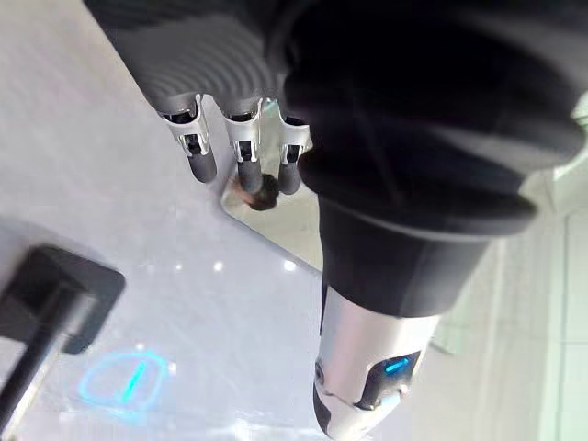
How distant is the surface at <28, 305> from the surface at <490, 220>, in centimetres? approximately 20.6 cm
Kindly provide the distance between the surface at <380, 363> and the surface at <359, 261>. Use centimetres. approximately 3.8 cm
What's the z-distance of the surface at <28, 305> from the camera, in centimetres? approximately 14.3 cm
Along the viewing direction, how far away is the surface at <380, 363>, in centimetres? approximately 8.5 cm
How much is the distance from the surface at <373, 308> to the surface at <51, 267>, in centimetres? approximately 17.5 cm
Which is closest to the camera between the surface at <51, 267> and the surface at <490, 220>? the surface at <490, 220>
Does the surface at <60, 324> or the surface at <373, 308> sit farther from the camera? the surface at <60, 324>
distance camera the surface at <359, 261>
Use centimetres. approximately 7.0 cm
